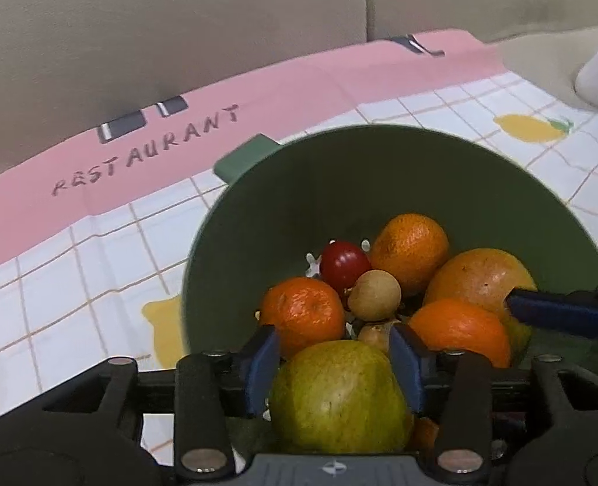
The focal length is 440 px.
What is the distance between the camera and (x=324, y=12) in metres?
0.416

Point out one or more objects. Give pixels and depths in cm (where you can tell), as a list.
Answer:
- mango (483,279): 19.8 cm
- small brown fruit (374,293): 21.6 cm
- green bowl (448,168): 23.0 cm
- red cherry tomato (345,265): 23.6 cm
- green pear (338,395): 15.8 cm
- pink band (20,215)

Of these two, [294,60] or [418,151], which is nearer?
[418,151]

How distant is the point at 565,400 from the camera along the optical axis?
6.9 centimetres

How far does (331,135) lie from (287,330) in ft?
0.323

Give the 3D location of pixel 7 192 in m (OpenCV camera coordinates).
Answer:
(-0.249, -0.040, 0.309)

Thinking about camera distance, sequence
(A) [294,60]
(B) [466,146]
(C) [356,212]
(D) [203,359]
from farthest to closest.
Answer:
(A) [294,60]
(C) [356,212]
(B) [466,146]
(D) [203,359]

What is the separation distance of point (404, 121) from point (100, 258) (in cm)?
26.1

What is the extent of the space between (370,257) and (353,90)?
19.1 cm

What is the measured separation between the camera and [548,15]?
551mm

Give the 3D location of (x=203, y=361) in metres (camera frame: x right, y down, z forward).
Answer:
(-0.023, 0.029, 0.102)

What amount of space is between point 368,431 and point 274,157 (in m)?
0.128

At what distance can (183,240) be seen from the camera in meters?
0.277

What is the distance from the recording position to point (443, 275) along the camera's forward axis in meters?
0.213

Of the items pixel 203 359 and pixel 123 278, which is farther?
pixel 123 278

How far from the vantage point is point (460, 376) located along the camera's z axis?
3.49 inches

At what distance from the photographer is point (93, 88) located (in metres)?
0.349

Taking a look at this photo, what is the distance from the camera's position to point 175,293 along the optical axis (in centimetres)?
25.2
